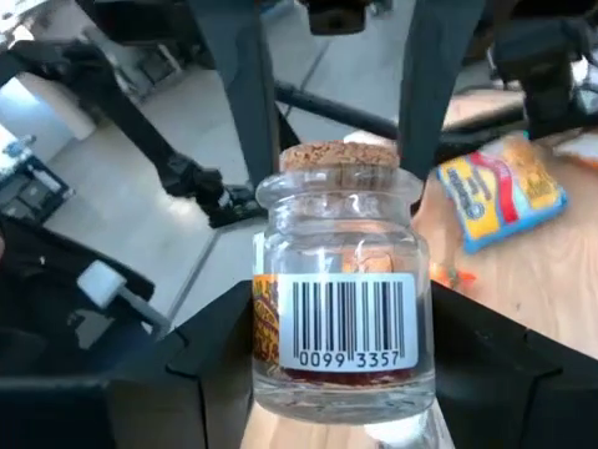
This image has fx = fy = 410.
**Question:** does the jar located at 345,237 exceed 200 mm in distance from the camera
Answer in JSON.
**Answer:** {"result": false}

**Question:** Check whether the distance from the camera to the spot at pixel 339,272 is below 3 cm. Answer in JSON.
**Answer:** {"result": false}

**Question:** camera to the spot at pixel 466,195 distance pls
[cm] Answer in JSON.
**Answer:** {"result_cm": 47.3}

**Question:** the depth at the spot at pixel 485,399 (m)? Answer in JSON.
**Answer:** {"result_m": 0.071}

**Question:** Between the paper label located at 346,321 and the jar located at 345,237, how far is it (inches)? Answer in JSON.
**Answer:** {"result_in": 0.6}

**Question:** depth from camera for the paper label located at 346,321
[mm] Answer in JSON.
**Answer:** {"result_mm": 78}

